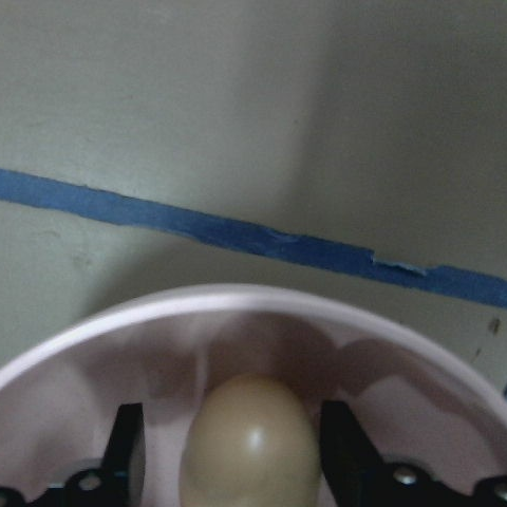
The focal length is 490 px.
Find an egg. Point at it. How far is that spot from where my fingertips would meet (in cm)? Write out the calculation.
Where the fingertips would meet: pixel (231, 431), depth ≈ 16.0 cm
Egg: pixel (251, 448), depth ≈ 13.1 cm
Ahead = object depth − fingertip depth = 13.1 − 16.0 = -2.9 cm
Right of the fingertips ≈ 0.3 cm
Down from the fingertips ≈ -0.6 cm
Total distance = √(ahead² + right² + down²) = √((-2.9)² + 0.3² + (-0.6)²) = 3.0 cm
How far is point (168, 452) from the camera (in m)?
0.170
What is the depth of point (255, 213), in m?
0.159
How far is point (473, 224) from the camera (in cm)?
15.9
